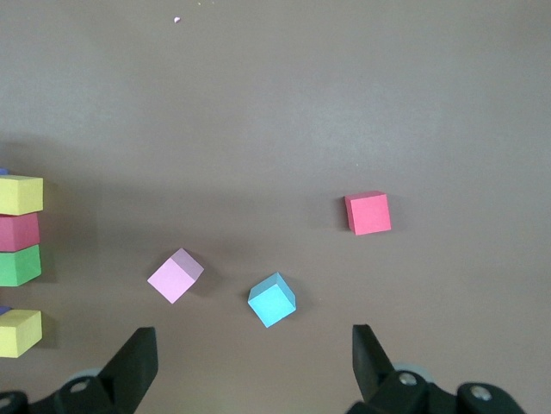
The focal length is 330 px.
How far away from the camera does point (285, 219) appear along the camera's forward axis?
23.91 inches

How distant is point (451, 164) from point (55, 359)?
2.770 ft

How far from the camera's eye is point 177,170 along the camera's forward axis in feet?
1.961

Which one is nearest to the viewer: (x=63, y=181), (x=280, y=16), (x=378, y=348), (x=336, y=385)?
(x=378, y=348)

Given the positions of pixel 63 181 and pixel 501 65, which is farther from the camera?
pixel 63 181

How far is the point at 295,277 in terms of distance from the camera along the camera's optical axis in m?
0.623

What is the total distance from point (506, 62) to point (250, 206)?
1.647 feet

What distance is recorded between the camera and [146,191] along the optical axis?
60.4 centimetres

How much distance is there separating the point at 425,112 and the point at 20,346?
0.831 metres

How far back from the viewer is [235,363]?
2.141 ft

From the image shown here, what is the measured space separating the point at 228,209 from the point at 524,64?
564 millimetres

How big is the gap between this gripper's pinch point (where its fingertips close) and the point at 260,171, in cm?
44.9

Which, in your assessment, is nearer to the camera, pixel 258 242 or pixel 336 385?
pixel 258 242

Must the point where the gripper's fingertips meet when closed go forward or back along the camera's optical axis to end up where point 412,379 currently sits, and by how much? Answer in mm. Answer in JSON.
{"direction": "back", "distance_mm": 61}

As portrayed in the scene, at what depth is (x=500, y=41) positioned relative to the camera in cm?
55.3

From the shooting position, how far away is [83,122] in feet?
1.929

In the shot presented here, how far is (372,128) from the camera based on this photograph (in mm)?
580

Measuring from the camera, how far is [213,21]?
1.832 feet

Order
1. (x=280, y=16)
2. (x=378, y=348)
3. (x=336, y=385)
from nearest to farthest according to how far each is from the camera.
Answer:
(x=378, y=348) → (x=280, y=16) → (x=336, y=385)

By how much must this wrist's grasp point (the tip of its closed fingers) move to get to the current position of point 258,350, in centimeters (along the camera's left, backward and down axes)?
(2.6, -48.4, 21.7)

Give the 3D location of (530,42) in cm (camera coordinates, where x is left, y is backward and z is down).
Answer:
(-42.3, -55.2, -27.6)

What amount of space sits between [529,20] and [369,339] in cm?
66.9

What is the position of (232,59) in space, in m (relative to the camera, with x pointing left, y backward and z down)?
(0.078, -0.567, -0.253)

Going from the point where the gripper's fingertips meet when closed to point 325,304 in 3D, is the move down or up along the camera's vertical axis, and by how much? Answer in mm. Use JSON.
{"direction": "down", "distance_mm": 121}

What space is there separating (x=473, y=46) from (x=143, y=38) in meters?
0.559

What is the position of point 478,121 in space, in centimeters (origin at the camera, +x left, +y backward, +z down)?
(-34.8, -57.3, -15.1)
